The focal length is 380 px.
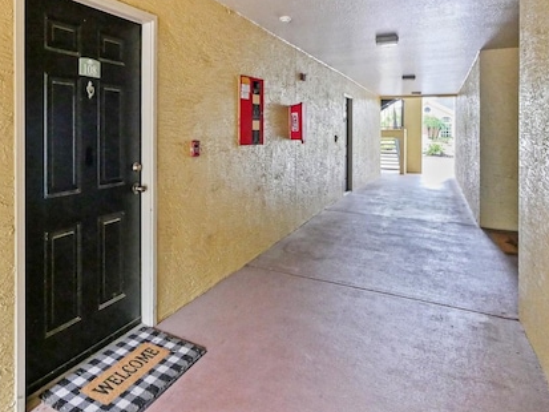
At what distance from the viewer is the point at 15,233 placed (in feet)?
4.79

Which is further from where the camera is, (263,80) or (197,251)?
(263,80)

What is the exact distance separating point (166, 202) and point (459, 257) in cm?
308

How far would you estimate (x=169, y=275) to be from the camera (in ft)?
8.30

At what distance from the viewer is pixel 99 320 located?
2080 millimetres

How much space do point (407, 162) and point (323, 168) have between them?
281 inches

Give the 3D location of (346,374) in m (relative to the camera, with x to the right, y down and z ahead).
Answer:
(0.35, 0.85, 2.13)

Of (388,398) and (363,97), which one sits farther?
(363,97)

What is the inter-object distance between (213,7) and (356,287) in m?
2.48

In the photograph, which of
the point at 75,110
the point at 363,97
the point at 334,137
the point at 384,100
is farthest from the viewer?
the point at 384,100

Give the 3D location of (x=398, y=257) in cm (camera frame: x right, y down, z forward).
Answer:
(118, 48, 404)

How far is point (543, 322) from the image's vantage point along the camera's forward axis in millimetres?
2252

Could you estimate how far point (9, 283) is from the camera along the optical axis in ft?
4.83

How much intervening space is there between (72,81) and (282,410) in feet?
6.11

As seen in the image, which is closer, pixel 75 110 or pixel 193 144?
pixel 75 110

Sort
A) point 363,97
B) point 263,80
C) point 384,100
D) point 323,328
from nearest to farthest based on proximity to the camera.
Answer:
point 323,328 < point 263,80 < point 363,97 < point 384,100

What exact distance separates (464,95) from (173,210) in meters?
6.52

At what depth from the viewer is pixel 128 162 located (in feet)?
7.09

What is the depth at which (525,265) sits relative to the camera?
8.59 ft

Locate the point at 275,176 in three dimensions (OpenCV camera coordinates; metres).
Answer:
(-0.01, -0.34, 4.10)

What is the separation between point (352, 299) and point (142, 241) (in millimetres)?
1627

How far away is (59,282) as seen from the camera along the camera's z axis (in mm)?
1803

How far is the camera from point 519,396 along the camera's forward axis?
6.79 feet
